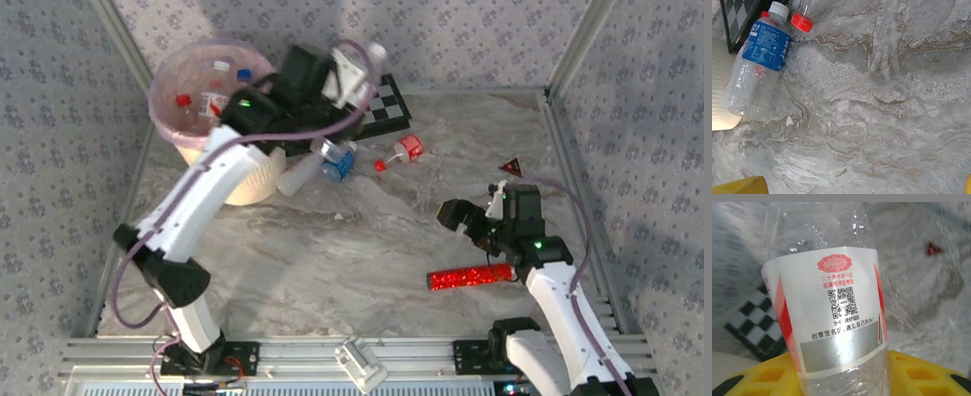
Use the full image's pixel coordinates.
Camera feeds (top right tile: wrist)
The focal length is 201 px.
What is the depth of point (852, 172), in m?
0.263
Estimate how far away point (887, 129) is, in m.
0.235
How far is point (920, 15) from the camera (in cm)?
21.8
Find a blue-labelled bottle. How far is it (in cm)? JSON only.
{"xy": [759, 62], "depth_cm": 33.6}
